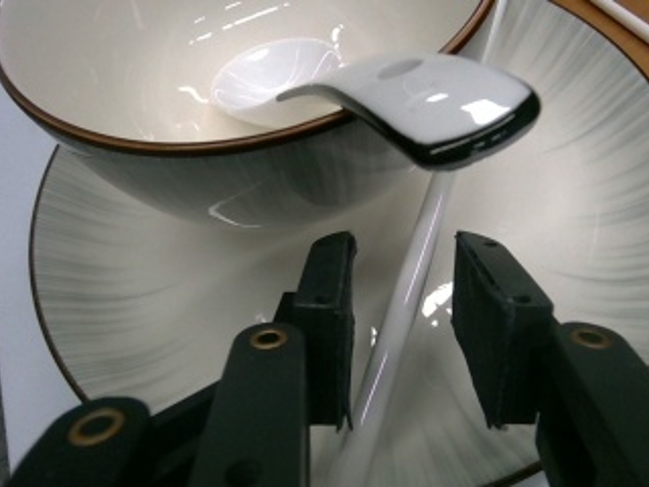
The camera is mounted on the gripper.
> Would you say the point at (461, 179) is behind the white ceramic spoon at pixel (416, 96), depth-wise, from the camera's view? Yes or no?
yes
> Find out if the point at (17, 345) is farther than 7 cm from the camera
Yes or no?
yes
